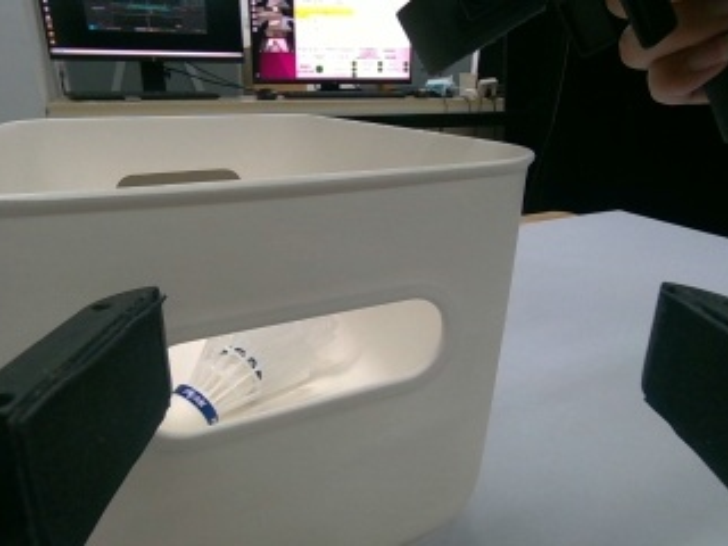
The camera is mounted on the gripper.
**Question:** Locate the bin with one point.
**Answer:** (417, 342)

**Question:** From the camera, how far is pixel (726, 53)? Answer in a sentence.
**Answer:** In camera coordinates, pixel (726, 53) has a depth of 6.9 in.

**Question:** Please report the distance between the lens and pixel (153, 105). Answer in a sentence.
**Answer:** Pixel (153, 105) has a depth from the camera of 52.0 in.

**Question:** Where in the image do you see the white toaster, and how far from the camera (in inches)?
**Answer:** I can't find the white toaster in this picture.

